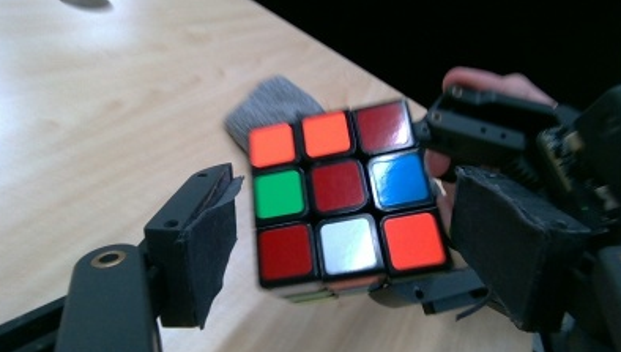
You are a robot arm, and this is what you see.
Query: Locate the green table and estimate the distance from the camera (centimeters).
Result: I don't see the green table anywhere in the frame.
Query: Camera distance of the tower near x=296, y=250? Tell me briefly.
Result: I can't spot any tower.
Query: Quick one: depth of the cube near x=339, y=199? Use a full sentence.
Result: Judging by eye, the cube near x=339, y=199 is 12.7cm from the camera.
